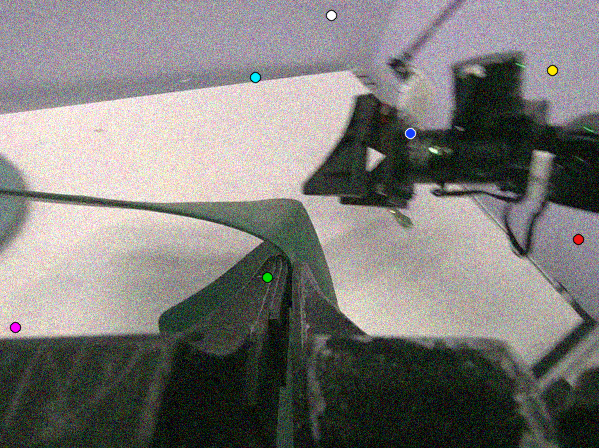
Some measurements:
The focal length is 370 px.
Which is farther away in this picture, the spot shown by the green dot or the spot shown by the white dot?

the spot shown by the white dot

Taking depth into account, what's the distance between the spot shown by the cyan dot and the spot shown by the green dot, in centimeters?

74.7 centimetres

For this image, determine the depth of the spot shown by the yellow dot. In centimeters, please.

60.4 centimetres

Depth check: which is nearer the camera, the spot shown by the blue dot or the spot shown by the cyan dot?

the spot shown by the blue dot

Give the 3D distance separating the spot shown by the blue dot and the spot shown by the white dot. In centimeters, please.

51.4 centimetres

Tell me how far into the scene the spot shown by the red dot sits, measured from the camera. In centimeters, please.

64.5 centimetres

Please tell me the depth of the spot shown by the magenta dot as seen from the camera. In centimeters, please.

39.2 centimetres

